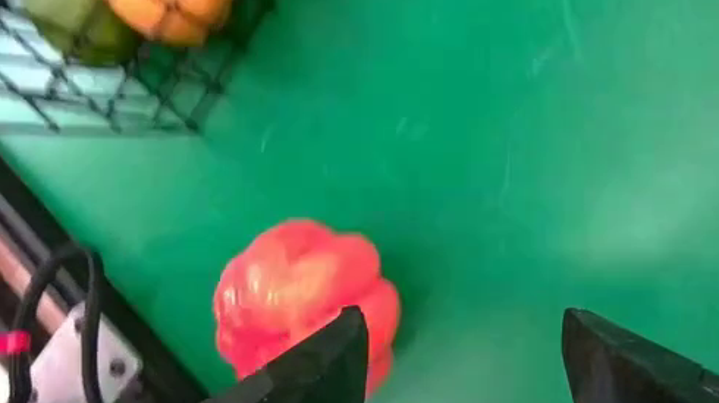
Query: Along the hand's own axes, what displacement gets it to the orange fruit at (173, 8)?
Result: Shift 4.7 inches left, 3.2 inches up and 5.1 inches forward.
